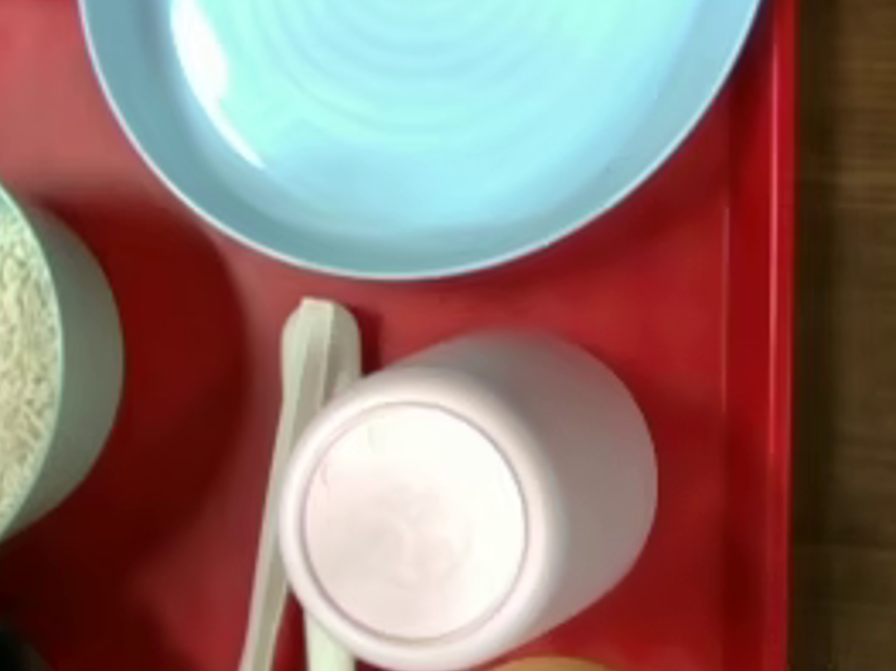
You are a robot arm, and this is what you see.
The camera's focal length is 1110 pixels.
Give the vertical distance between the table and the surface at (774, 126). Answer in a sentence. It's 1.8 cm up.
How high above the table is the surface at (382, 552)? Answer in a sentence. It's 8.8 cm up.
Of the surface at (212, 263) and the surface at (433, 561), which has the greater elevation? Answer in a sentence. It's the surface at (433, 561).
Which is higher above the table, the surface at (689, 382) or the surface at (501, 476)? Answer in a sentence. The surface at (501, 476) is higher.
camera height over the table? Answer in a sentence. The camera is at 28.4 cm.
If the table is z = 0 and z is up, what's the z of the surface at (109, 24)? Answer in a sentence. It's 2.1 cm up.
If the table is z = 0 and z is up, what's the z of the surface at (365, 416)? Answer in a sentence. It's 8.9 cm up.
